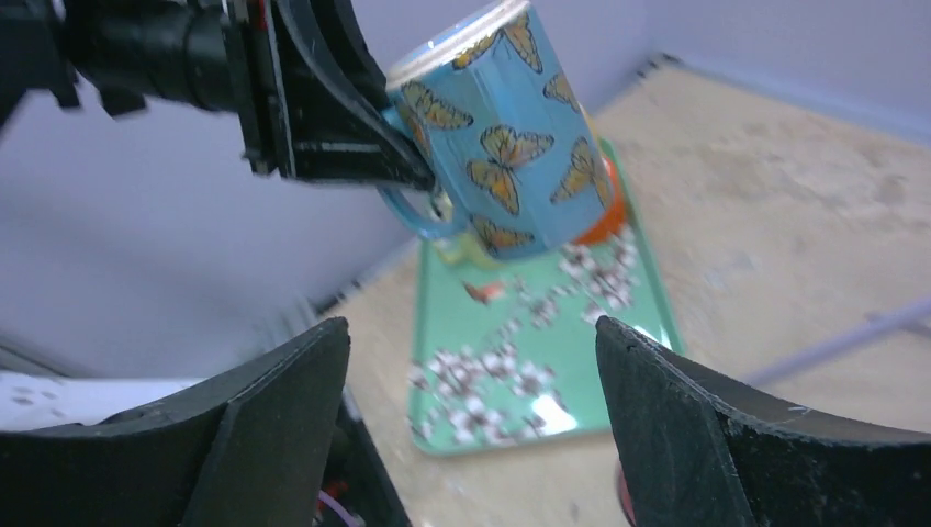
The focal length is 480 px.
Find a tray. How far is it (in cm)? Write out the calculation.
Pixel: (502, 379)
Opposite edges: (414, 347), (656, 267)
Span in pixels = √((656 − 414)² + (347 − 267)²) = 255 px
Actual span ≈ 31.0 cm
Distance = focal length × actual span / span in pixels = 480 × 31.0 / 255 = 58.4 cm
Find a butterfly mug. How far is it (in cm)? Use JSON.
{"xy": [486, 110], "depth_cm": 21.6}
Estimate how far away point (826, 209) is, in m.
0.527
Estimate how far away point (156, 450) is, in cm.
6.5
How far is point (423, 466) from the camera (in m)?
0.516
